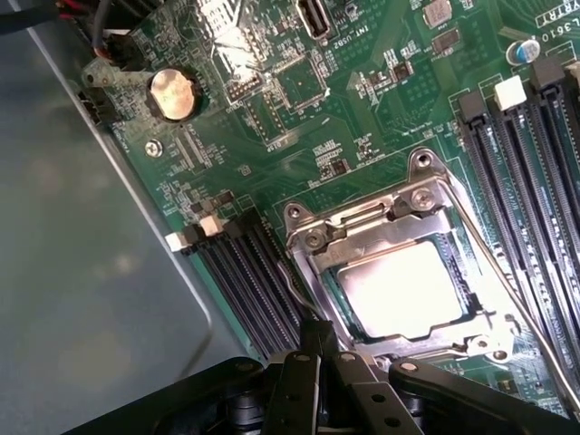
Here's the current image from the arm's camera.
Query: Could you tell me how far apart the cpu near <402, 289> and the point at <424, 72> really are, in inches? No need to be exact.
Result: 3 in.
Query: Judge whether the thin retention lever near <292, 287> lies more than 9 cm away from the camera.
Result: Yes.
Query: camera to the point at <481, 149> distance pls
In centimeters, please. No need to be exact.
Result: 12 cm.
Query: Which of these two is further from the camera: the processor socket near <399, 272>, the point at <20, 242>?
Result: The processor socket near <399, 272>.
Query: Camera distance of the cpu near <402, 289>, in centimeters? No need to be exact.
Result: 15 cm.
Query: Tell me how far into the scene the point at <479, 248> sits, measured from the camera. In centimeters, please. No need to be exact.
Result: 14 cm.
